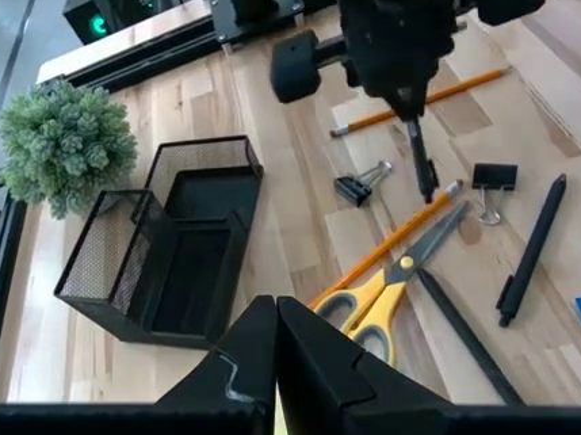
the scissors sideways distance from gripper: 8.6 cm right.
lateral correction for the black pen @ (x=518, y=279): Right.
gripper approach distance the black pen @ (x=518, y=279): 19.6 cm.
fingertip plane to the scissors: 21.3 cm.
